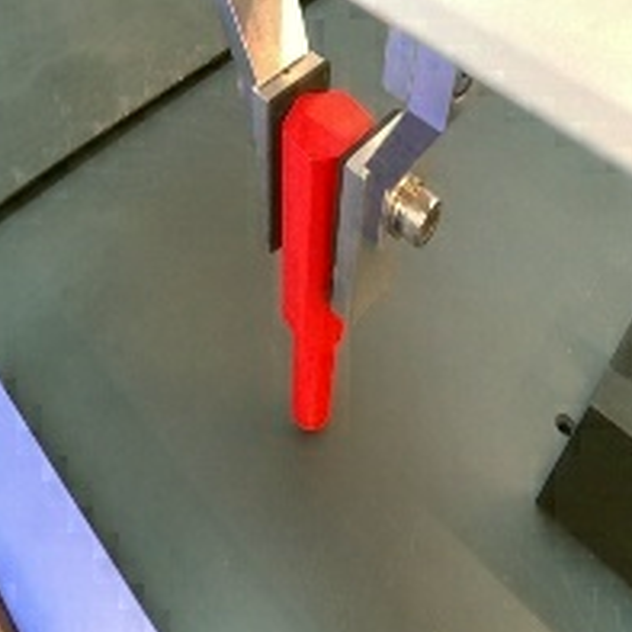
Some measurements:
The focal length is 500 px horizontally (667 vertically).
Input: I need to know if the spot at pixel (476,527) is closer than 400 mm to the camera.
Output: yes
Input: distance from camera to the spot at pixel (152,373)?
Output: 216 mm, roughly.
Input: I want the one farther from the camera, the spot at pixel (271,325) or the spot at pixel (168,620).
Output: The spot at pixel (271,325).
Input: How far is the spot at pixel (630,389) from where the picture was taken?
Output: Somewhere near 204 mm.
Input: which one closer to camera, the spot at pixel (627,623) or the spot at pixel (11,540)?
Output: It looks like the spot at pixel (11,540) is nearer.
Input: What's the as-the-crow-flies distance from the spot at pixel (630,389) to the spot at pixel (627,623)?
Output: 70 mm or so.
